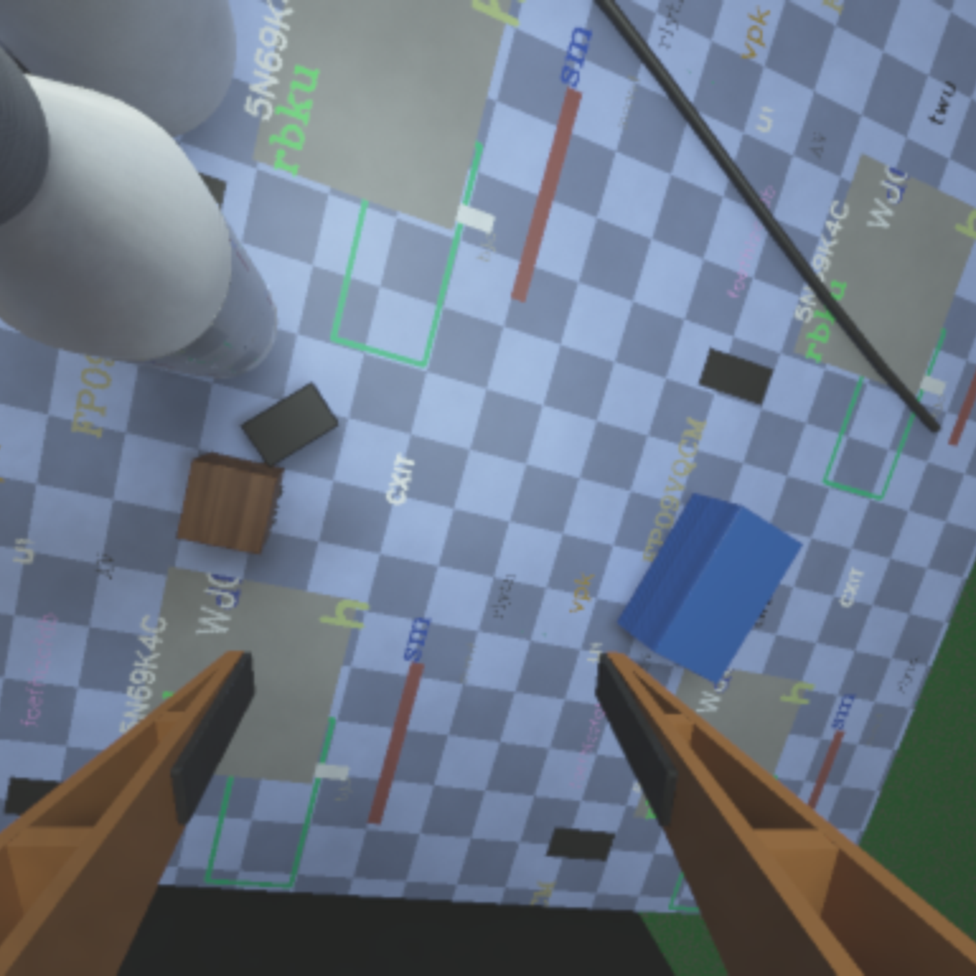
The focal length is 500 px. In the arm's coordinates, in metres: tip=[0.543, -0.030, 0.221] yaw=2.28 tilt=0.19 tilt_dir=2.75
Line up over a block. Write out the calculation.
Block: pixel (291, 425)
Where the gripper would land: (375, 516)
Offset right in the image ≈ -0.042 m
Offset up in the image ≈ 0.051 m
Image right, in the arm's axes = (cos(yaw), sin(yaw)) = (cos(2.28), sin(2.28)) = (-0.651, 0.759)
Image up, in the arm's axes = (-sin(yaw), cos(yaw)) = (-0.759, -0.651)
Move = offset right · image right + offset up · image up = -0.042 · (-0.651, 0.759) + 0.051 · (-0.759, -0.651) = (-0.011, -0.065) m
New position = tip + move = (0.543, -0.030) + (-0.011, -0.065) = (0.532, -0.095) m
Length of the move = √((-0.011)² + (-0.065)²) = 0.066 m
Lined up already (within 0.02 m)? 0.066 ≥ 0.02, so no
